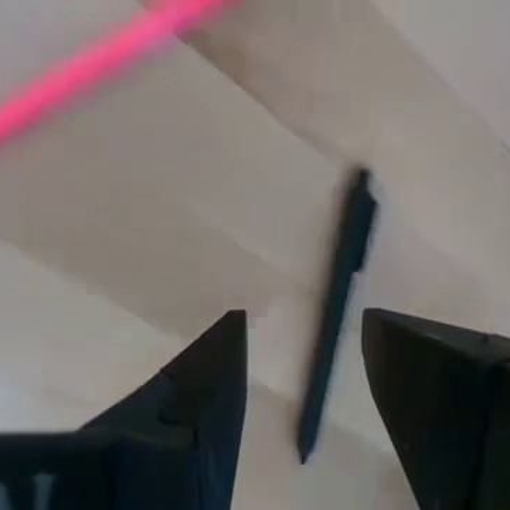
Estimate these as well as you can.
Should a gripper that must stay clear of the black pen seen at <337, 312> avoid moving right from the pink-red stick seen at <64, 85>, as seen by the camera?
yes

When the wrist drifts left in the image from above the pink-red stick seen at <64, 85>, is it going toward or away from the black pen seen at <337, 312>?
away from

